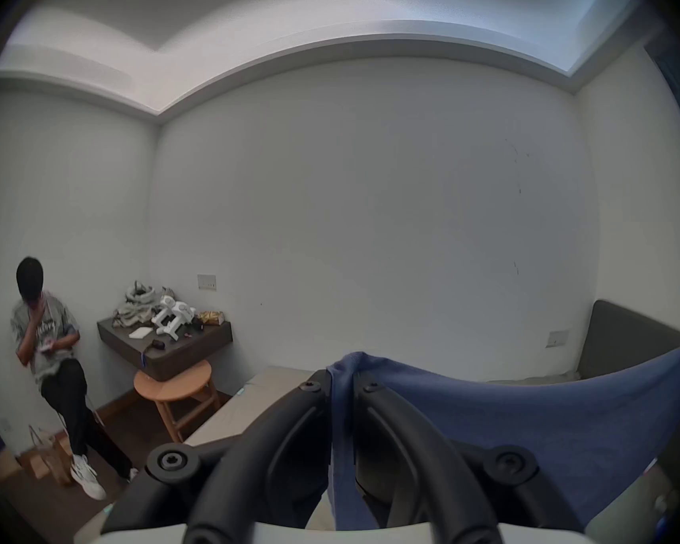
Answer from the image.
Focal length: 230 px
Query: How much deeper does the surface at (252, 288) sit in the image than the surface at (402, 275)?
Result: 8.1 in
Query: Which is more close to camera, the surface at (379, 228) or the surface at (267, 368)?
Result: the surface at (379, 228)
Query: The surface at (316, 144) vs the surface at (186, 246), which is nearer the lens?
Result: the surface at (316, 144)
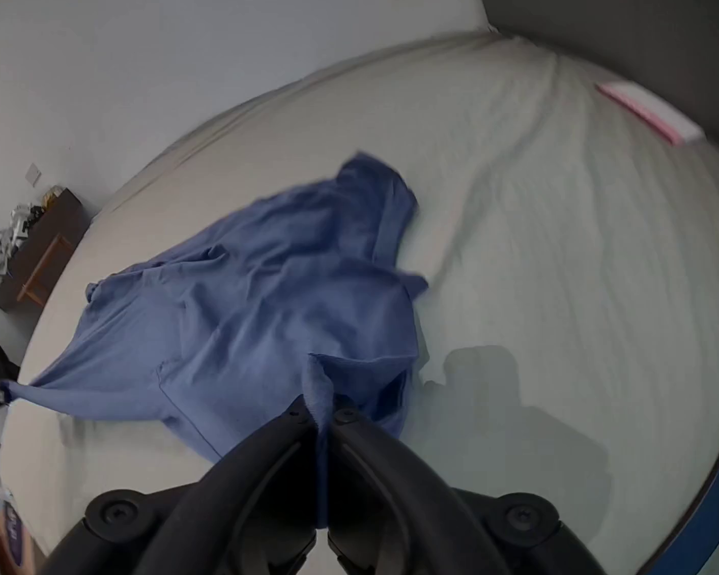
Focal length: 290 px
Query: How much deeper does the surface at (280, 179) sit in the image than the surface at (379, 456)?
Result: 14.5 in
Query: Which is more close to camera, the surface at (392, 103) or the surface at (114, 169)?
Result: the surface at (392, 103)
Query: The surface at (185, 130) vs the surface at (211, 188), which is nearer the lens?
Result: the surface at (211, 188)
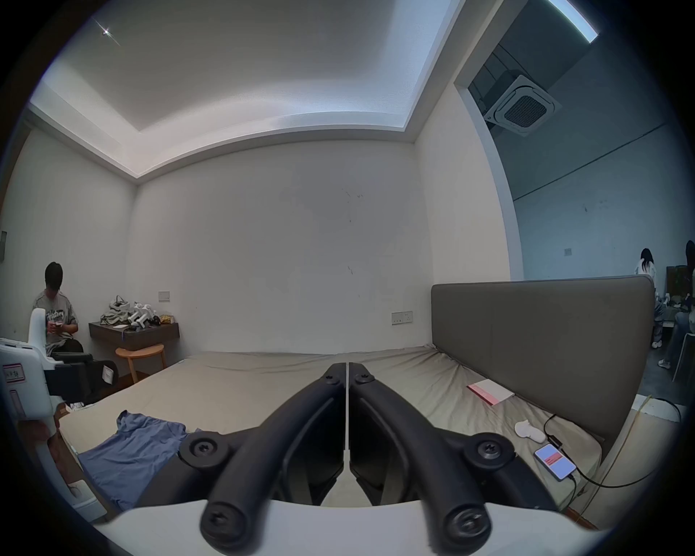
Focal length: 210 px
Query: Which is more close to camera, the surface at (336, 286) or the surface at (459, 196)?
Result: the surface at (459, 196)
